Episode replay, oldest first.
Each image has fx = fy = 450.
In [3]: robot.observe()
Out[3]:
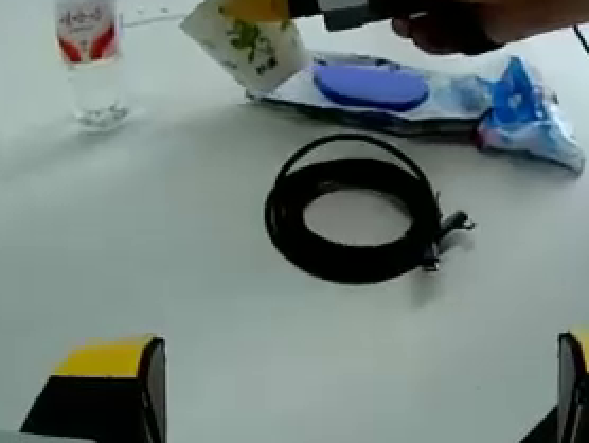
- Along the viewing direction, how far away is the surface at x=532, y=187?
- 321 mm
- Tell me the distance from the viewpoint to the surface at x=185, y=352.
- 216 mm
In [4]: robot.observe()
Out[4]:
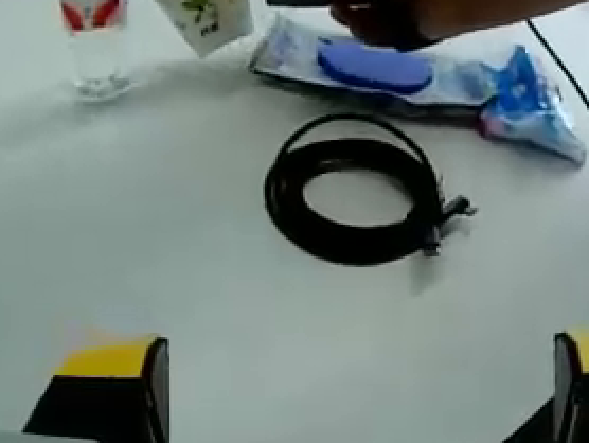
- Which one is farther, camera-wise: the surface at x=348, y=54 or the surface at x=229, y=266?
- the surface at x=348, y=54
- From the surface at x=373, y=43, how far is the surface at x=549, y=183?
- 183 mm
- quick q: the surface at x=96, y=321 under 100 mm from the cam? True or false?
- false
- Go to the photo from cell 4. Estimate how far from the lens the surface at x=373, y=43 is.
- 334 mm
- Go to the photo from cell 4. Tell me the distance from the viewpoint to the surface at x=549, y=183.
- 315 mm
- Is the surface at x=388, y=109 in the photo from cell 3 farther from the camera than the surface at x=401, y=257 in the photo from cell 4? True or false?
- true
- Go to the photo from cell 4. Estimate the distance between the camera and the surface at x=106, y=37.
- 292 mm
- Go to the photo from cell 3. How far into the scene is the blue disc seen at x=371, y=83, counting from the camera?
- 397 mm
